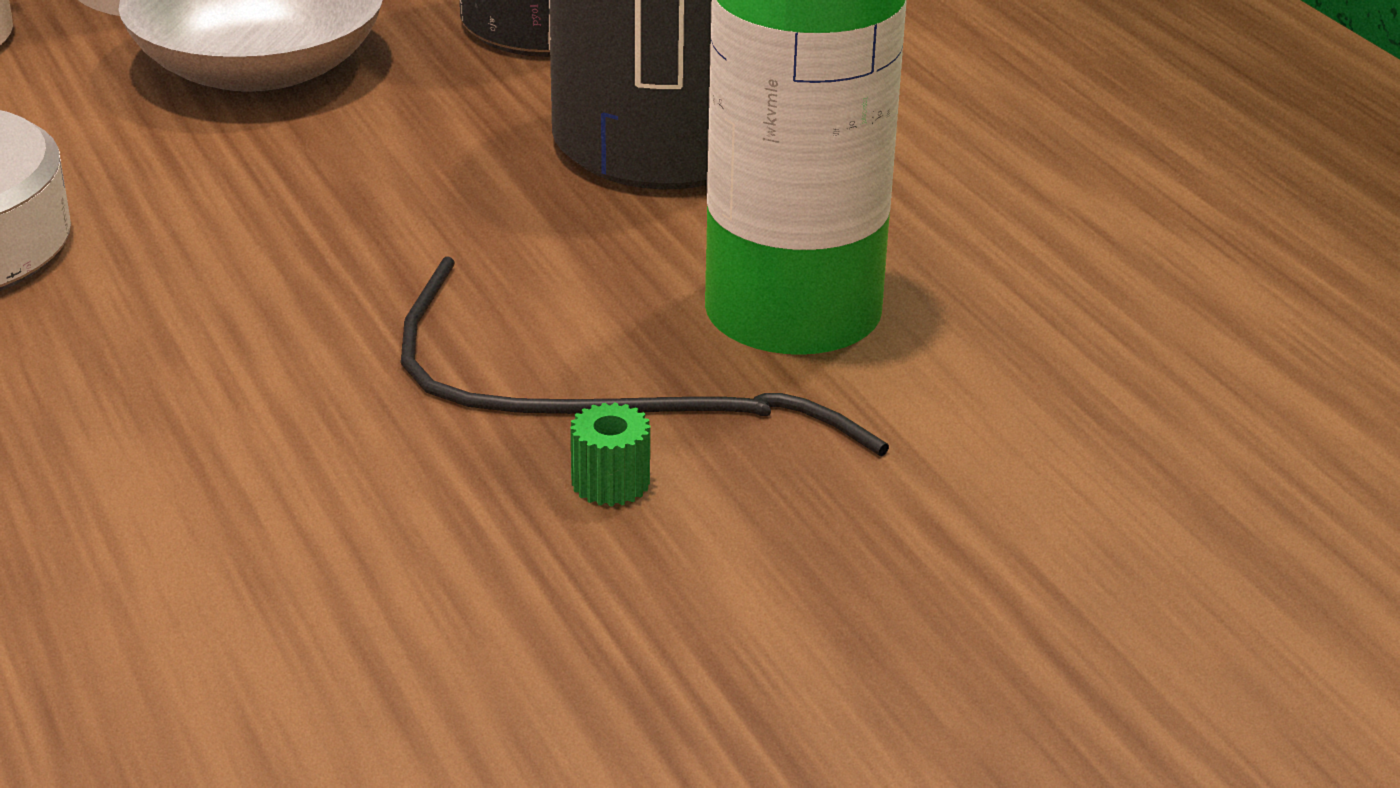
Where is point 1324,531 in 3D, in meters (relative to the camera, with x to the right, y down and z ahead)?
(0.184, 0.041, 0.656)

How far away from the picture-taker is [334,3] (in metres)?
0.911

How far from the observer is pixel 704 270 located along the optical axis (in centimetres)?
77.1

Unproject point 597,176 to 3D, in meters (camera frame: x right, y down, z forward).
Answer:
(-0.038, -0.081, 0.824)

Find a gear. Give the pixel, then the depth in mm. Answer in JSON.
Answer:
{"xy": [610, 454], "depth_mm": 649}

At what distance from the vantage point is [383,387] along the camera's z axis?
70.9 centimetres

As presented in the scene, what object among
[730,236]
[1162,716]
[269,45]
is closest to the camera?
[1162,716]

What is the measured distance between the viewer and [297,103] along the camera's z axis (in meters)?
0.867

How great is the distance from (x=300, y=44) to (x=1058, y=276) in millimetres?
330

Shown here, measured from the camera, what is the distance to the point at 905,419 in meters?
0.699

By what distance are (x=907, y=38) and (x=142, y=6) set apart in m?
0.311

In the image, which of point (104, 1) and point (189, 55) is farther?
point (104, 1)

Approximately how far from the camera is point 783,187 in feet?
2.276

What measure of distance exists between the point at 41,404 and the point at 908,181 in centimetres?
32.2

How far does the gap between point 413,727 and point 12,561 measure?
0.138 m

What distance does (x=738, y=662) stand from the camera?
60.4 centimetres

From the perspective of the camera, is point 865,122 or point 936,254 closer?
point 865,122

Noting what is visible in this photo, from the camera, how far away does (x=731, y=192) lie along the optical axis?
0.706 meters
